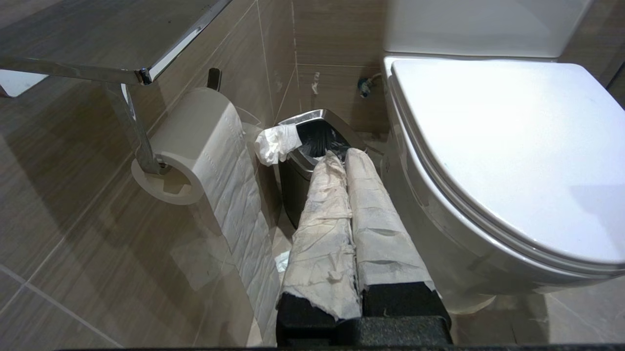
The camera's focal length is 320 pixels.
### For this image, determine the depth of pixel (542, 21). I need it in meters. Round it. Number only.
0.66

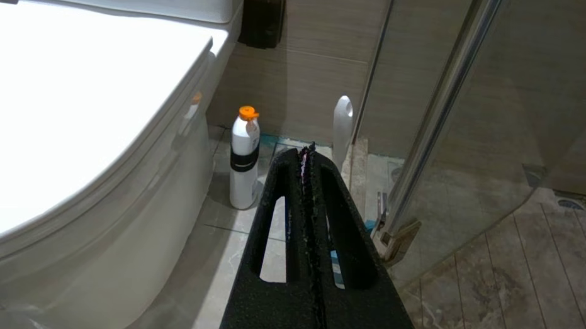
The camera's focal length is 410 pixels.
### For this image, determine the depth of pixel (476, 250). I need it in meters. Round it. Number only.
0.89

